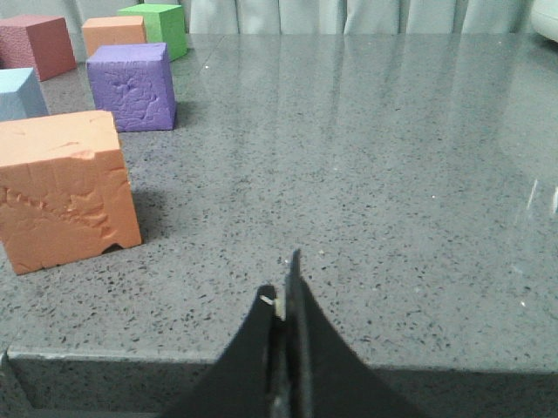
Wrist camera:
From the fingertips, the distance to the blue block near [22, 100] comes to 10.5 inches.
